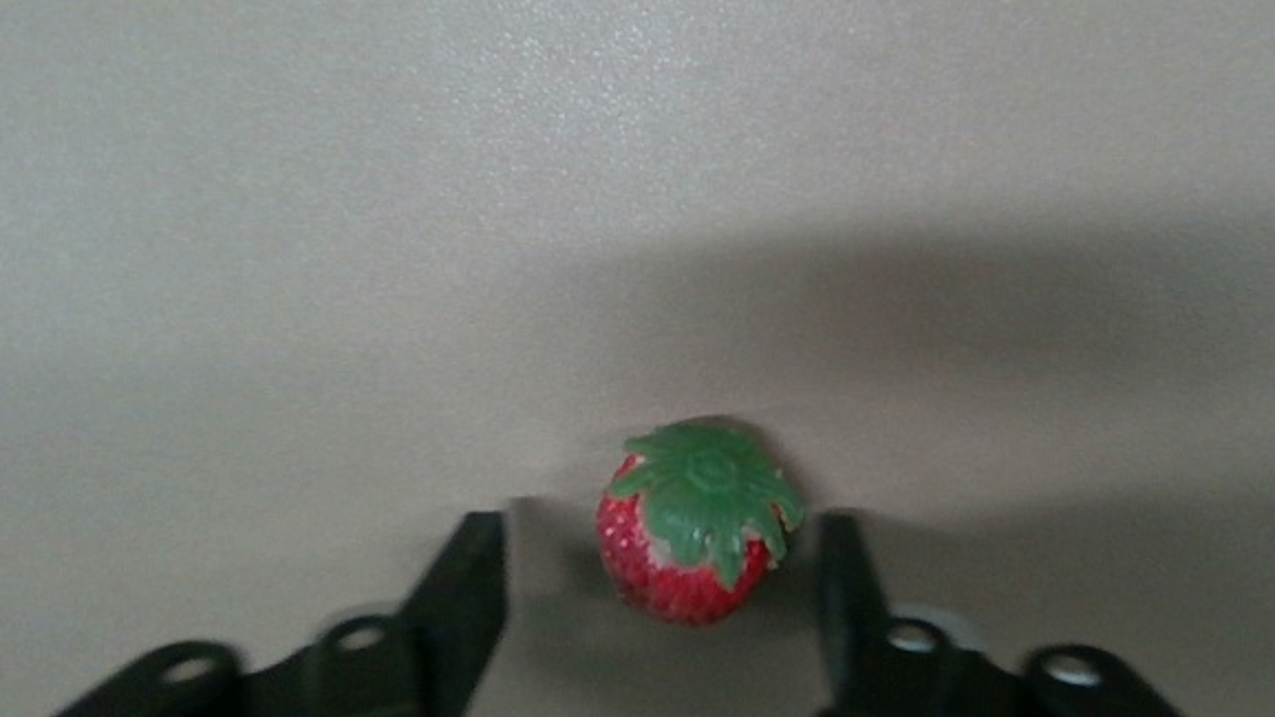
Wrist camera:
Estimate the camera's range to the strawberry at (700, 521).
about 135 millimeters

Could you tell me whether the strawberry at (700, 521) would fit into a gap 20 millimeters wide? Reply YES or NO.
NO

